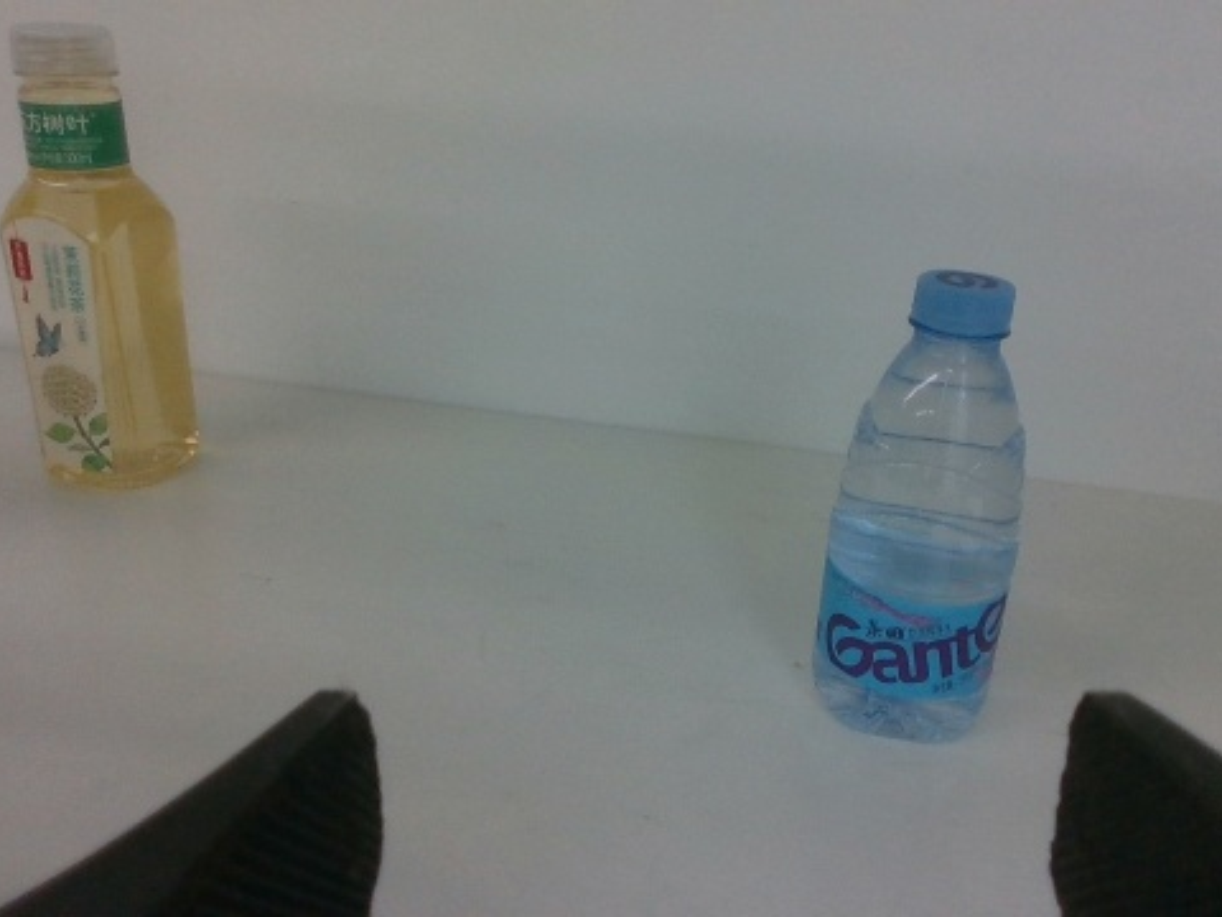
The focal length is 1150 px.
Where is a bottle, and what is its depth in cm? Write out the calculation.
Location: (930, 497)
Edges: (891, 734), (967, 274)
Size in the image = sqrt((967 - 891)^2 + (734 - 274)^2) = 466 px
Physical size: about 16.4 cm
Depth = focal length * physical size / size in the image = 1150 * 16.4 / 466 = 40.5 cm
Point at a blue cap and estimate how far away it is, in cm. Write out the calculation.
Location: (963, 301)
Edges: (916, 296), (1011, 311)
Size in the image = sqrt((1011 - 916)^2 + (311 - 296)^2) = 96 px
Physical size: about 2.9 cm
Depth = focal length * physical size / size in the image = 1150 * 2.9 / 96 = 34.7 cm
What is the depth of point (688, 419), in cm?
67.1
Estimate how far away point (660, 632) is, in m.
0.474
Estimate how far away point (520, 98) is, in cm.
61.0
